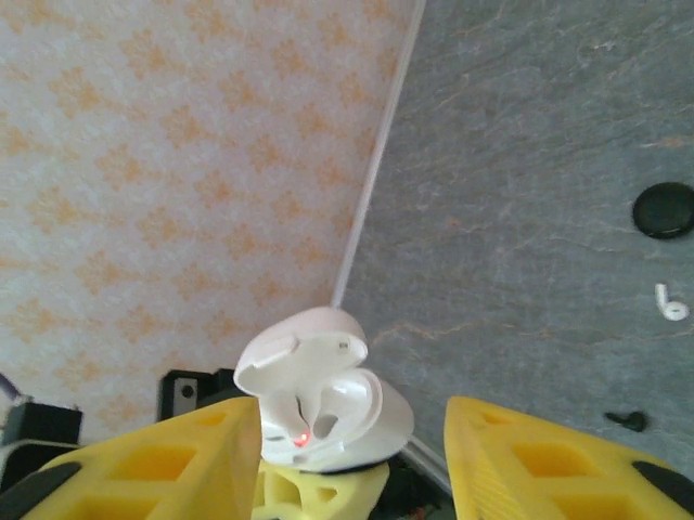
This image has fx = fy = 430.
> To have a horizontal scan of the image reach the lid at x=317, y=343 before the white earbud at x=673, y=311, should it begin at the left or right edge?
Left
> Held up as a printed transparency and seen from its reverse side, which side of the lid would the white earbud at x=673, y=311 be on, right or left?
Left
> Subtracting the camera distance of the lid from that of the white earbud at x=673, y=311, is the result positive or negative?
Positive
